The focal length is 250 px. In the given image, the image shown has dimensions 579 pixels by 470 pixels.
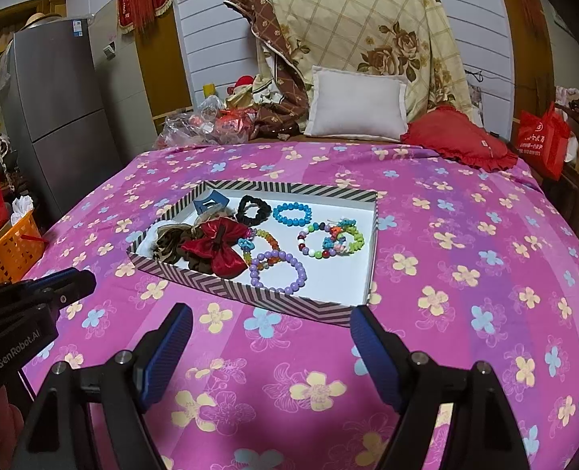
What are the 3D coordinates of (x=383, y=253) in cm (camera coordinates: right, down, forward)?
(12.5, 2.4, 31.1)

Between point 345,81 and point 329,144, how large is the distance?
43.9 cm

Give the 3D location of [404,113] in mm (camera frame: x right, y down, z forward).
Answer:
(475, -492, 833)

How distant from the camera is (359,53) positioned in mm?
819

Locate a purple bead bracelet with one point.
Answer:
(278, 272)

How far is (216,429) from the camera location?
6.00 inches

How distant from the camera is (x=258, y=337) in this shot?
0.23 m

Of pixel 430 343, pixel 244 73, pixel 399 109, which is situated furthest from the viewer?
pixel 244 73

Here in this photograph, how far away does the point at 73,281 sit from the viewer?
118 mm

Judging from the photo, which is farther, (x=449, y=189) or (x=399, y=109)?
(x=399, y=109)

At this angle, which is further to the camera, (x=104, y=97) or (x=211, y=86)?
(x=104, y=97)

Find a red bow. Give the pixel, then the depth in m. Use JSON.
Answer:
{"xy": [218, 248], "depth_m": 0.305}

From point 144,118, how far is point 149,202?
125.4cm

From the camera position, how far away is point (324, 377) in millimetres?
190

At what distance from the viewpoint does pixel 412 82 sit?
0.82m

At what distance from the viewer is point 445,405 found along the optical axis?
14.5 cm

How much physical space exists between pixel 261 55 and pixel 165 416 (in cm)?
123.9

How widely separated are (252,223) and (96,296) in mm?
278

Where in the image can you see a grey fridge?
(59,107)

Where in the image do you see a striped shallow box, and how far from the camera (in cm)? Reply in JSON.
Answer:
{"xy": [240, 288], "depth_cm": 24.4}

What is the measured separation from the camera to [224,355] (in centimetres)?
21.5

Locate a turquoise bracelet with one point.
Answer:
(292, 212)

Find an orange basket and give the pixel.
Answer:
[11, 248]
